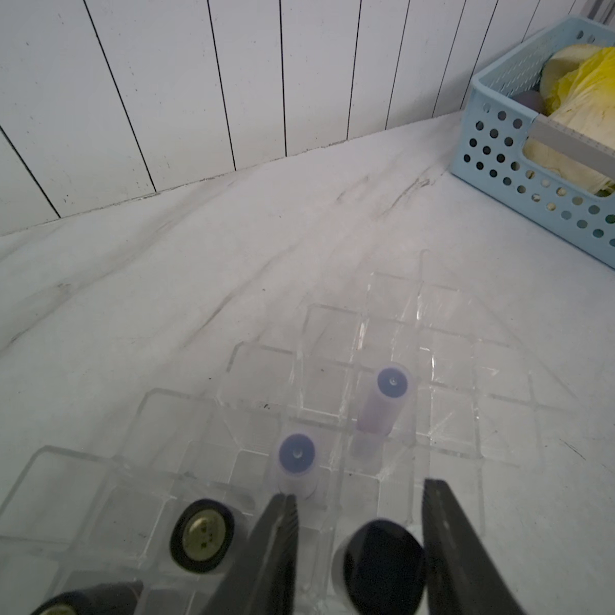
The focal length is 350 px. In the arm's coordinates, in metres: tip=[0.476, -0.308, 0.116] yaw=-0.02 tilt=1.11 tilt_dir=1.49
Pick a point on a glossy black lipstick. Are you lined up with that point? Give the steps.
Glossy black lipstick: pixel (382, 567)
Going straight down, the gripper lands at: (315, 539)
Error right in the picture: about 0.008 m
Error up in the picture: about -0.014 m
Picture right, in the arm's axes = (cos(yaw), sin(yaw)) = (cos(-0.02), sin(-0.02)) = (1.000, -0.020)
Picture up, in the arm's axes = (-sin(yaw), cos(yaw)) = (0.020, 1.000)
Move = error right * picture right + error up * picture up = 0.008 * (1.000, -0.020) + (-0.014) * (0.020, 1.000) = (0.008, -0.014) m
Target = tip + move = (0.476, -0.308) + (0.008, -0.014) = (0.484, -0.322) m
Distance to move = sqrt(0.008^2 + (-0.014)^2) = 0.016 m
Lined up (within 0.02 m)? 0.016 < 0.02, so yes
